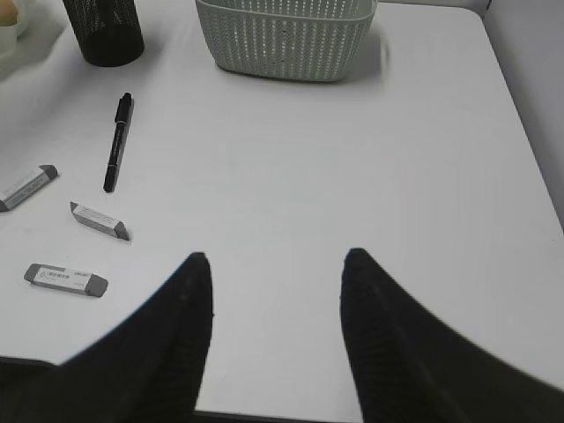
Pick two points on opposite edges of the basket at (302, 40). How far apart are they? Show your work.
True span ≈ 17.5 cm
Edge pixels: (206, 40), (362, 40)
Span in pixels = 362 − 206 = 156 px
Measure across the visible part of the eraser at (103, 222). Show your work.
True span ≈ 5.6 cm
Edge pixels: (71, 210), (127, 232)
Span in pixels = √((127 − 71)² + (232 − 210)²) = 60 px
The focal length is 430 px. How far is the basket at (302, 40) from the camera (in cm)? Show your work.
Distance from the camera = focal length × true span ÷ span in pixels = 430 × 17.5 ÷ 156 = 48.2 cm
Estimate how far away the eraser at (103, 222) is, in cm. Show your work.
Distance from the camera = focal length × true span ÷ span in pixels = 430 × 5.6 ÷ 60 = 40.1 cm
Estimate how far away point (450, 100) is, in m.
0.509
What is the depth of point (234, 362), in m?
0.323
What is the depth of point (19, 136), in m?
0.451
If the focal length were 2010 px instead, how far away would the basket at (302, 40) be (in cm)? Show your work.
Distance from the camera = focal length × true span ÷ span in pixels = 2010 × 17.5 ÷ 156 = 225.5 cm
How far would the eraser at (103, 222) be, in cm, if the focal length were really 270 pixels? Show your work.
Distance from the camera = focal length × true span ÷ span in pixels = 270 × 5.6 ÷ 60 = 25.2 cm
